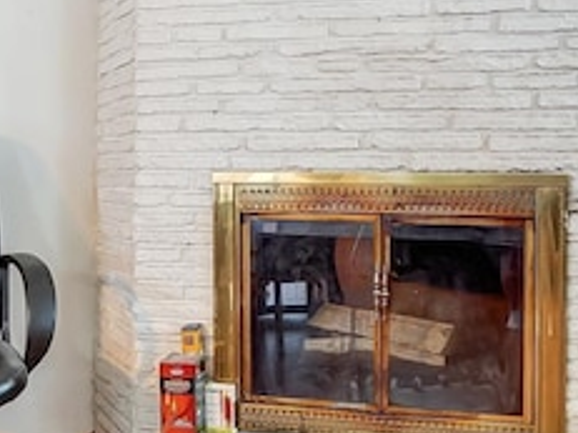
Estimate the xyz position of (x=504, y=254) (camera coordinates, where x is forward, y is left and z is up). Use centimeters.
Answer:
(185, -58, -10)

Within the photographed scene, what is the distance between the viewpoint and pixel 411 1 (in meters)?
1.84

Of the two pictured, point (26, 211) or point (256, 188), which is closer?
point (256, 188)

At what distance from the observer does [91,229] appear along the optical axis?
8.29 feet

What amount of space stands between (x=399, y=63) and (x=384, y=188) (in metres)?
0.34

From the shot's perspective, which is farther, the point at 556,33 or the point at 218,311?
the point at 218,311

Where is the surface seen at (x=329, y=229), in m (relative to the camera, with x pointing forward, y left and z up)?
(2.00, -0.12, -0.03)

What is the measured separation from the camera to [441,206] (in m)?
1.86

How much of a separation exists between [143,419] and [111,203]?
0.66 meters

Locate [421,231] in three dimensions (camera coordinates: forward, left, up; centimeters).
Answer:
(191, -37, -4)

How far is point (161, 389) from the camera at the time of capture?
2.06m

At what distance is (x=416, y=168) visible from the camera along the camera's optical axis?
73.7 inches

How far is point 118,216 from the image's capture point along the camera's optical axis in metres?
2.27

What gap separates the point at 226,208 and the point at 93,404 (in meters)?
0.95

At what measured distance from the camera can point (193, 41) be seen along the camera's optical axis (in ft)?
6.70

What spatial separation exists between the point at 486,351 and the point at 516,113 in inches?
25.6

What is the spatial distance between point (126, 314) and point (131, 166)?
1.48 ft

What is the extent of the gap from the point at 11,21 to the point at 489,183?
160cm

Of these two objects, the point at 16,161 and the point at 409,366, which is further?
the point at 16,161

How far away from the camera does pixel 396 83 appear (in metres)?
1.87

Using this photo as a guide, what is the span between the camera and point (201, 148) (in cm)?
207
